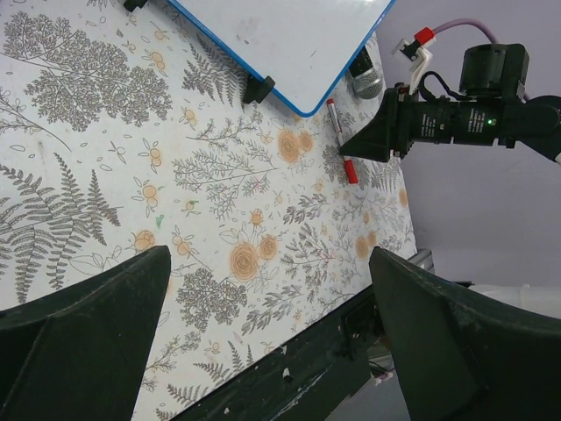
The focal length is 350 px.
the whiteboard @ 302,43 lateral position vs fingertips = 1.3 inches right
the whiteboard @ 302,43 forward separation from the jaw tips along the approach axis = 12.9 inches
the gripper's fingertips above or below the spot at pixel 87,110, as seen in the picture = below
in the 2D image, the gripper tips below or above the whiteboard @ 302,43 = below
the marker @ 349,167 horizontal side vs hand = right
